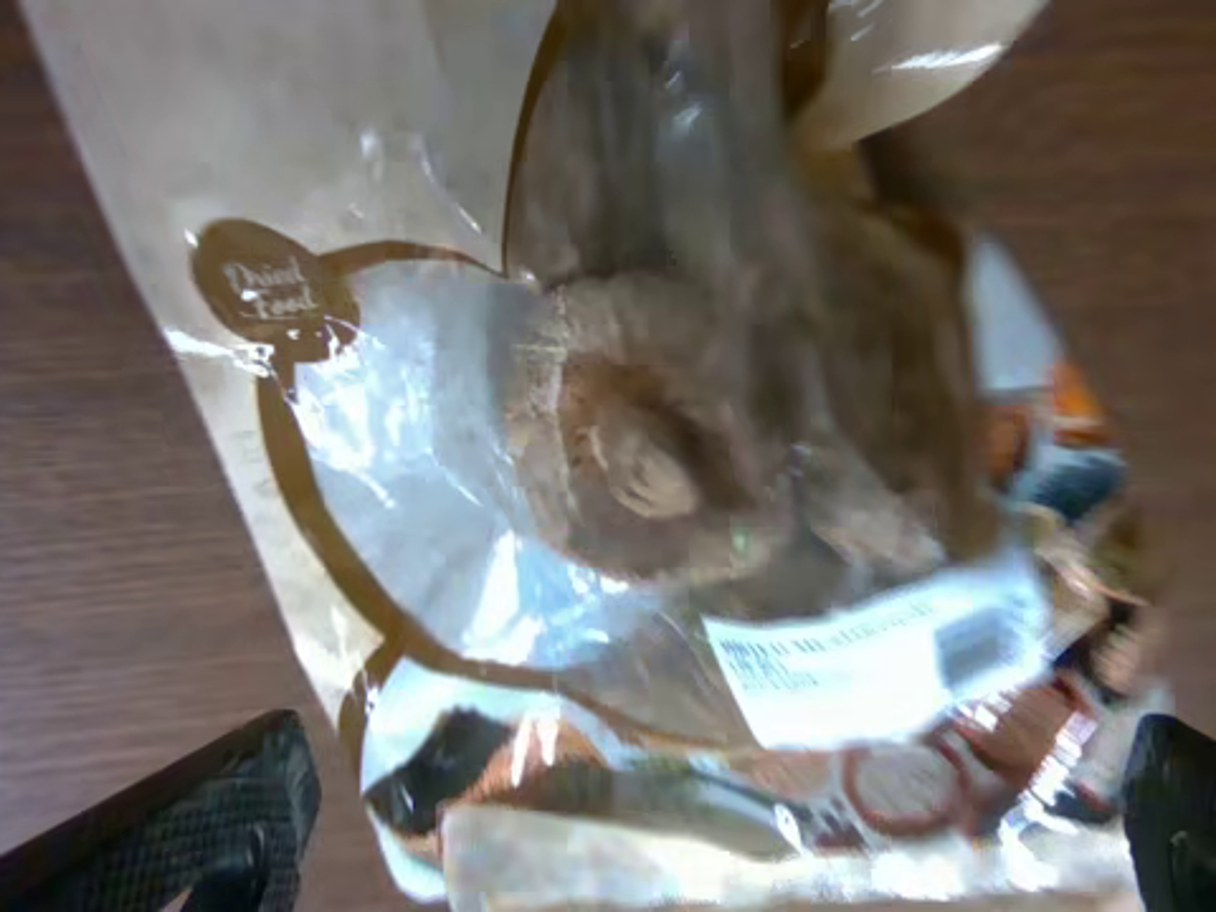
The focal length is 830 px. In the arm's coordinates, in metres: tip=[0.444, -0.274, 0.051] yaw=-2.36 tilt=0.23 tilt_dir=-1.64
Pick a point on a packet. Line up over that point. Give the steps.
Packet: pixel (675, 469)
Where the gripper would land: (690, 641)
Gap right in the image: about -0.003 m
Gap up in the image: about 0.028 m
Image right, in the arm's axes = (cos(yaw), sin(yaw)) = (cos(-2.36), sin(-2.36)) = (-0.710, -0.704)
Image up, in the arm's axes = (-sin(yaw), cos(yaw)) = (0.704, -0.710)
Move = gap right * image right + gap up * image up = -0.003 * (-0.710, -0.704) + 0.028 * (0.704, -0.710) = (0.022, -0.018) m
Goal = tip + move = (0.444, -0.274) + (0.022, -0.018) = (0.466, -0.292) m
Length of the move = sqrt(0.022^2 + (-0.018)^2) = 0.028 m
Lined up before moving (within 0.02 m)? 0.028 >= 0.02, so no
